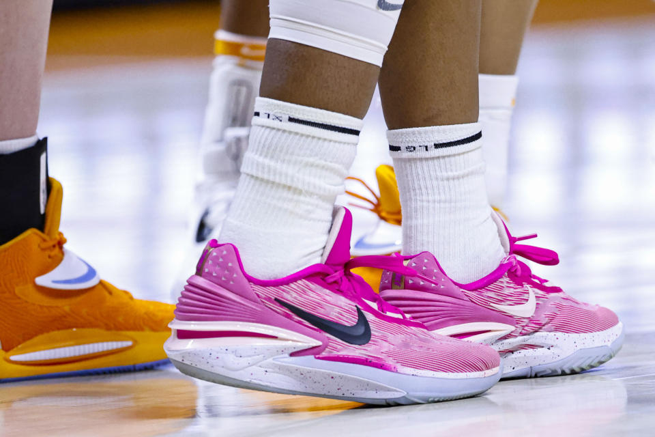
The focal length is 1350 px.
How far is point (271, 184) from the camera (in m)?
1.203
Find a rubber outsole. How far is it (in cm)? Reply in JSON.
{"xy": [394, 401], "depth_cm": 119.7}
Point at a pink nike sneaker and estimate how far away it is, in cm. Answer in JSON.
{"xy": [316, 334], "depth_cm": 118.1}
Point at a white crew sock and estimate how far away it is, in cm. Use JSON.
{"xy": [289, 186], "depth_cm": 119.9}
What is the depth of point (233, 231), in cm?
121.1
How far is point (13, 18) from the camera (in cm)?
138.9
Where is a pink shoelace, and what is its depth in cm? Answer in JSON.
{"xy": [360, 284], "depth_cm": 125.5}
